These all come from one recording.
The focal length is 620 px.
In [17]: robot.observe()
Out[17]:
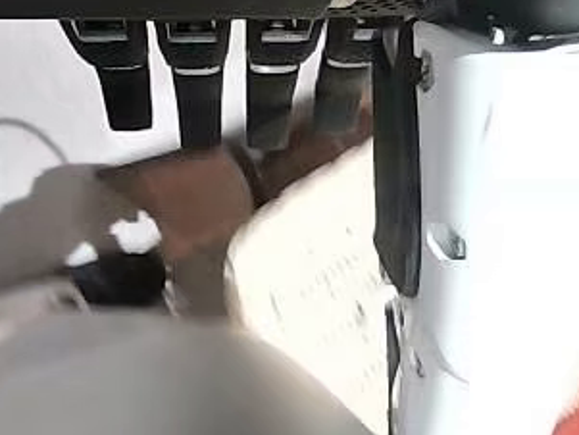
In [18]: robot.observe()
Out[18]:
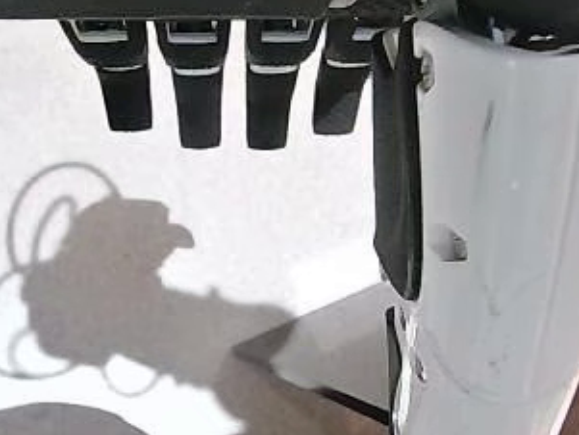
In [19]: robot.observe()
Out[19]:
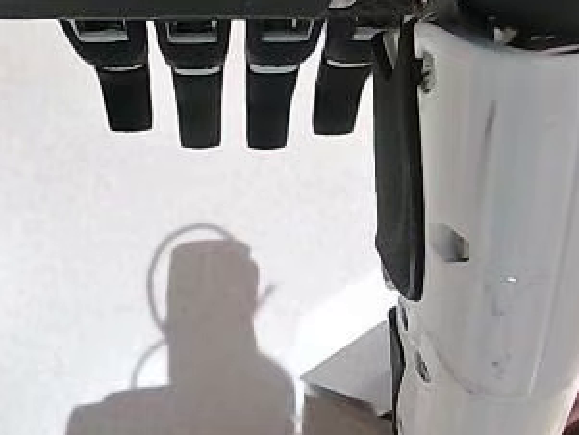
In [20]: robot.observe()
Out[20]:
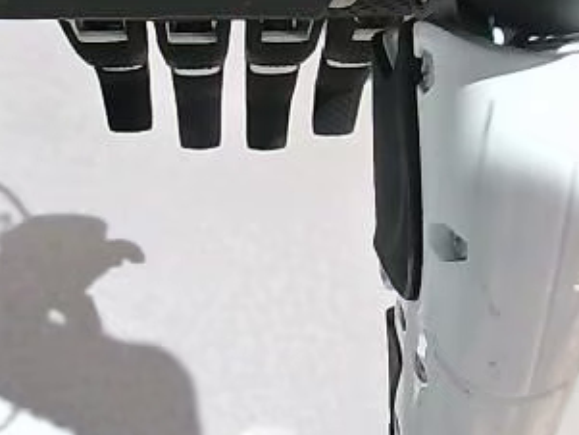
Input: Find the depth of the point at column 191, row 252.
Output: around 60.3cm
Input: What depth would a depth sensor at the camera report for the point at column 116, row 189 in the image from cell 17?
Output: around 61.5cm
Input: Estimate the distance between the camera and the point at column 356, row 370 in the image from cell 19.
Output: around 63.8cm
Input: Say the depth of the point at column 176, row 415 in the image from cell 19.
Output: around 60.6cm
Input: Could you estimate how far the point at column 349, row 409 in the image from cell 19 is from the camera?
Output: around 62.8cm
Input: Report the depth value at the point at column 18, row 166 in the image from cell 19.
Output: around 64.8cm
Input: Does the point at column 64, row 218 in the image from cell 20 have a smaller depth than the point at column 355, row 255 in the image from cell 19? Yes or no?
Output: yes
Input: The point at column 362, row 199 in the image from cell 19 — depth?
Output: around 68.0cm
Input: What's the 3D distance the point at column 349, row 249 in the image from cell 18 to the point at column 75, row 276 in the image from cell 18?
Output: around 26.8cm
